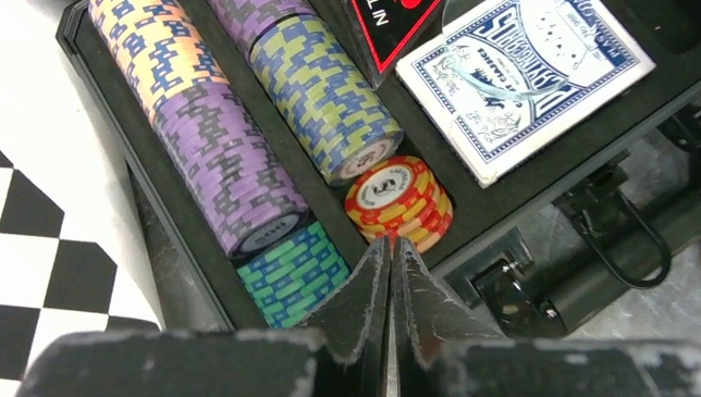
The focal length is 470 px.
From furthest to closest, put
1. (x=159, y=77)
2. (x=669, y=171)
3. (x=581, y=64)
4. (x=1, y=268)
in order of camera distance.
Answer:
(x=1, y=268)
(x=669, y=171)
(x=159, y=77)
(x=581, y=64)

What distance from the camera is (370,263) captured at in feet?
0.38

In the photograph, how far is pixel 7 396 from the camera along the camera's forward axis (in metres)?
0.26

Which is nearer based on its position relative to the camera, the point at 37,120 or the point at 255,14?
the point at 255,14

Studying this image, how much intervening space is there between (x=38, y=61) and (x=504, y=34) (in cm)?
22.8

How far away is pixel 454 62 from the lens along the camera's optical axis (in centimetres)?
19.3

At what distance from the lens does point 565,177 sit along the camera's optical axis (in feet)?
0.61

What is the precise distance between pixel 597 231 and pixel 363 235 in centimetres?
10.8

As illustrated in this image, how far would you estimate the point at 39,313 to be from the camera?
26.6 cm

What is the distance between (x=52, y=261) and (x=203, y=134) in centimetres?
13.8

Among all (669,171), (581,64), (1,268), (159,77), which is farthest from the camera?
(1,268)

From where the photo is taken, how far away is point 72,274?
0.27 metres

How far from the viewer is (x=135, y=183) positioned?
268mm

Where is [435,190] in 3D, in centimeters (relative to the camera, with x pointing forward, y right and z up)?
(19.2, 3.6, 0.3)

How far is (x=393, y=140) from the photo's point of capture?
0.20m

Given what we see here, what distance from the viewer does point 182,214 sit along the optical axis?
0.690ft

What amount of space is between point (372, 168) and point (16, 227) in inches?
8.19

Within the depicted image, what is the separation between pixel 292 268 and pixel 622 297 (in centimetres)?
16.3

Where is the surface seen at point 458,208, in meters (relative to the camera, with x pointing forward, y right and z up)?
(0.191, 0.045, -0.004)

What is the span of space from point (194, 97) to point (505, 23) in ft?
0.44

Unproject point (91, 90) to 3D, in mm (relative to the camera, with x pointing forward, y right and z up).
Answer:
(228, -119, 50)

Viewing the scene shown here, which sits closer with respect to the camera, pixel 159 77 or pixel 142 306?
pixel 159 77

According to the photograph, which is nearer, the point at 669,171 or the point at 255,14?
the point at 255,14
